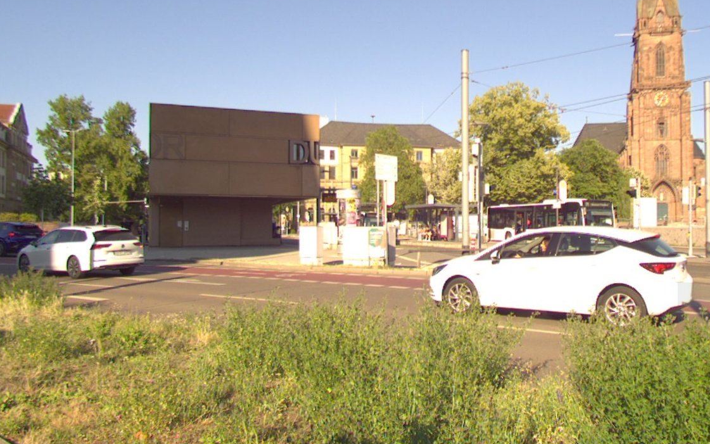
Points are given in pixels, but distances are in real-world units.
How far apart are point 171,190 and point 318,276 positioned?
1885 cm

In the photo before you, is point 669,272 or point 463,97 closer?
point 669,272

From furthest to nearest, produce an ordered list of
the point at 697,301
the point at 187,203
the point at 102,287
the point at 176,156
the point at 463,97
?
1. the point at 187,203
2. the point at 176,156
3. the point at 463,97
4. the point at 102,287
5. the point at 697,301

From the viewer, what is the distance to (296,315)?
1092cm

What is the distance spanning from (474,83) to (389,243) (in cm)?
611

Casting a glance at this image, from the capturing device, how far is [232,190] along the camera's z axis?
3553 cm

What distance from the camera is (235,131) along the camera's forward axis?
117ft

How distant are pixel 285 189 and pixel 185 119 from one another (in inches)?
251

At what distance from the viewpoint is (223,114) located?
3542 centimetres

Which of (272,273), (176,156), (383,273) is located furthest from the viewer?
(176,156)

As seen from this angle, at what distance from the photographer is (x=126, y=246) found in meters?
18.1

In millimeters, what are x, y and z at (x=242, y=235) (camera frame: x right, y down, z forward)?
(-6819, 797, 39619)

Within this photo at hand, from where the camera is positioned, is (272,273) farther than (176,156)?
No

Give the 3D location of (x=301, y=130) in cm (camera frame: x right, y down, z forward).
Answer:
(-300, -510, 3665)

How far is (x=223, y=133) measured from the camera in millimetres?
35382

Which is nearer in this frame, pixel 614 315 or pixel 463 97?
pixel 614 315

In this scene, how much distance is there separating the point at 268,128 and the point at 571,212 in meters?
18.9

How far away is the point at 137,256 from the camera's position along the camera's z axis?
18.4m

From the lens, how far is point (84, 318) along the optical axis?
1012cm

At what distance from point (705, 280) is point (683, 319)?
59 cm

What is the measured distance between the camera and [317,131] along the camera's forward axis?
36928 mm

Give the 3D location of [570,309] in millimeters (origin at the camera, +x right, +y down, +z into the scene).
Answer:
(3186, 1260, 9113)

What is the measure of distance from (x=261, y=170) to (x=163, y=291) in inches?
833
